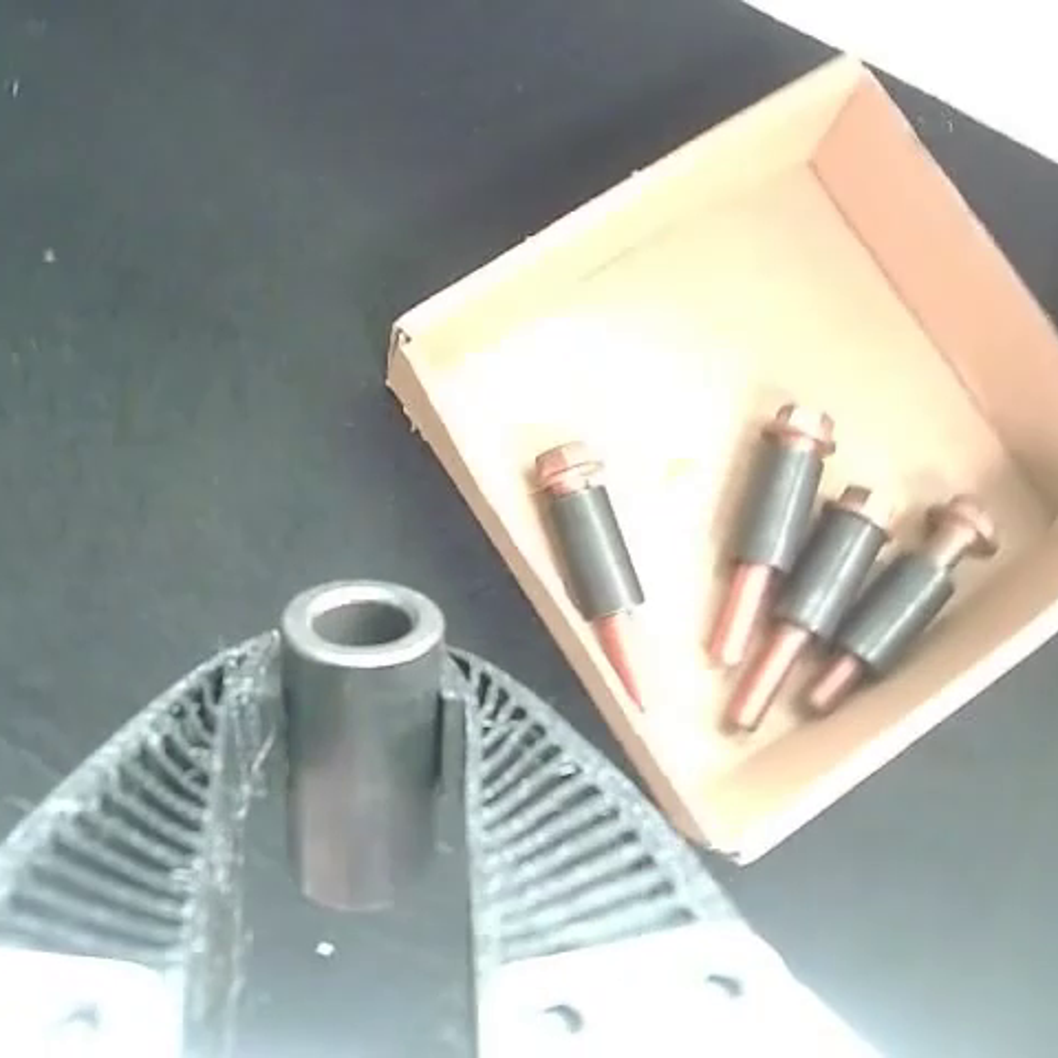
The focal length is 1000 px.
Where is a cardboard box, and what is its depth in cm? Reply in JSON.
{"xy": [660, 331], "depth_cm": 30.3}
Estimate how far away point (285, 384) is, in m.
0.301
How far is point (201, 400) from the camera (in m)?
0.299
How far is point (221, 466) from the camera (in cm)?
29.5
